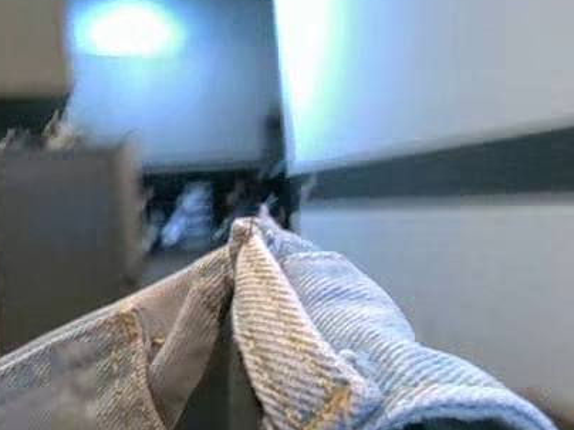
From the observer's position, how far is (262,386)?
2.68 inches

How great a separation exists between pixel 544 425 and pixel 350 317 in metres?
0.029

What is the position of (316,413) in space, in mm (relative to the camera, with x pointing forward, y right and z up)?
(63, 3, -22)

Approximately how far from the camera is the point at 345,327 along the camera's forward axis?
0.076 metres

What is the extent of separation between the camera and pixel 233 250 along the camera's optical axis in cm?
9.3

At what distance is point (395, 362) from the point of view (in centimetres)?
6.7

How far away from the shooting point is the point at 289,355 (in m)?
0.068

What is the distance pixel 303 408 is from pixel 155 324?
45 mm

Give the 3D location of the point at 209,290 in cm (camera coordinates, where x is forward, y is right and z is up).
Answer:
(9.4, -1.3, -1.2)

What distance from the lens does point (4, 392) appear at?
100 millimetres

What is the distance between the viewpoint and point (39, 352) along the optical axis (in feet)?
0.332

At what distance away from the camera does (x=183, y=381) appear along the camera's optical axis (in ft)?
0.310

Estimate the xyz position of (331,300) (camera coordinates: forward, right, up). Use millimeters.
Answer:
(84, 6, -12)

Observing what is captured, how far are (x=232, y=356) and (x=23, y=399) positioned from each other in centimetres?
5.1

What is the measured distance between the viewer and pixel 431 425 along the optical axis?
7.5 cm
